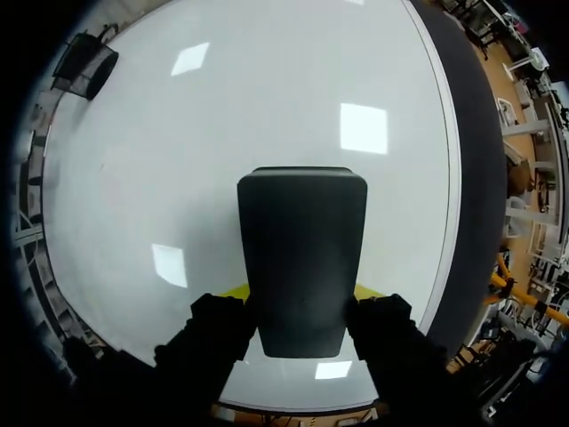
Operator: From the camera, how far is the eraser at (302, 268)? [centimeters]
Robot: It's 7.7 cm away.
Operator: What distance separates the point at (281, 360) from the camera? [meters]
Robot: It's roughly 0.130 m from the lens.
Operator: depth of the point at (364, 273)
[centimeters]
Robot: Roughly 12.0 cm.
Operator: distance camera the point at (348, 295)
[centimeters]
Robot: The depth is 8.2 cm.
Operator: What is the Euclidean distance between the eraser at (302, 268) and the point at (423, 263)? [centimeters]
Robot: Straight line: 10.8 cm.
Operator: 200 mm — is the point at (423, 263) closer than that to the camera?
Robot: Yes
